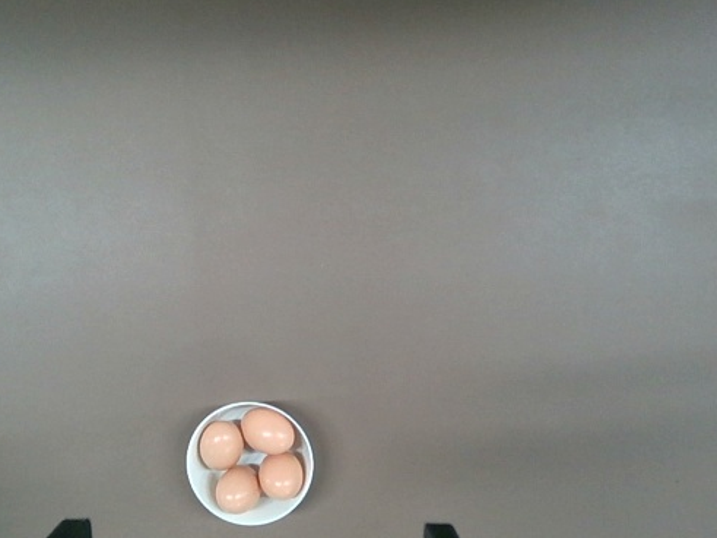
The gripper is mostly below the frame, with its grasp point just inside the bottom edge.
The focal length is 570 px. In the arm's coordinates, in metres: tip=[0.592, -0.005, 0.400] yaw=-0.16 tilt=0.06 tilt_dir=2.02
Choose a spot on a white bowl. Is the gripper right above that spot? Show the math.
White bowl: at (269, 510)
Where the gripper would land: (298, 361)
Error right in the image: about -0.029 m
Error up in the image: about -0.138 m
Image right, in the arm's axes = (cos(yaw), sin(yaw)) = (cos(-0.16), sin(-0.16)) = (0.987, -0.159)
Image up, in the arm's axes = (-sin(yaw), cos(yaw)) = (0.159, 0.987)
Move = error right * image right + error up * image up = -0.029 * (0.987, -0.159) + (-0.138) * (0.159, 0.987) = (-0.051, -0.132) m
Goal = tip + move = (0.592, -0.005) + (-0.051, -0.132) = (0.541, -0.137) m
Distance to move = sqrt((-0.051)^2 + (-0.132)^2) = 0.142 m
Lined up (within 0.02 m)? 0.142 >= 0.02, so no
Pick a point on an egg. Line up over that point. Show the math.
Egg: at (269, 430)
Where the gripper would land: (298, 361)
Error right in the image: about -0.027 m
Error up in the image: about -0.059 m
Image right, in the arm's axes = (cos(yaw), sin(yaw)) = (cos(-0.16), sin(-0.16)) = (0.987, -0.159)
Image up, in the arm's axes = (-sin(yaw), cos(yaw)) = (0.159, 0.987)
Move = error right * image right + error up * image up = -0.027 * (0.987, -0.159) + (-0.059) * (0.159, 0.987) = (-0.036, -0.054) m
Goal = tip + move = (0.592, -0.005) + (-0.036, -0.054) = (0.556, -0.059) m
Distance to move = sqrt((-0.036)^2 + (-0.054)^2) = 0.065 m
Already lined up (within 0.02 m)? 0.065 >= 0.02, so no
